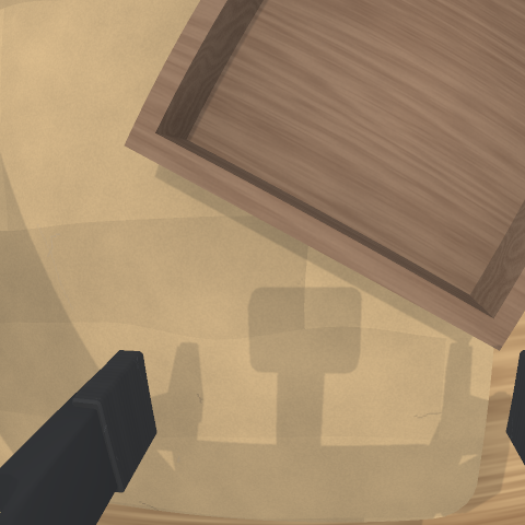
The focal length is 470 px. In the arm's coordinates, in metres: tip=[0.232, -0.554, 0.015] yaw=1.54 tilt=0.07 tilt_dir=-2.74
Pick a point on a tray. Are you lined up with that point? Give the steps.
Tray: at (407, 132)
Spot straight below the gripper: (336, 324)
Gap right in the picture ≈ 0.021 m
Gap up in the picture ≈ 0.058 m
Picture right, in the arm's axes = (cos(yaw), sin(yaw)) = (cos(1.54), sin(1.54)) = (0.031, 1.000)
Picture up, in the arm's axes = (-sin(yaw), cos(yaw)) = (-1.000, 0.031)
Move = gap right × picture right + gap up × picture up = 0.021 × (0.031, 1.000) + 0.058 × (-1.000, 0.031) = (-0.057, 0.023) m
New position = tip + move = (0.232, -0.554) + (-0.057, 0.023) = (0.175, -0.531) m
Distance to move = √((-0.057)² + 0.023²) = 0.061 m
Lined up (within 0.02 m)? 0.061 ≥ 0.02, so no
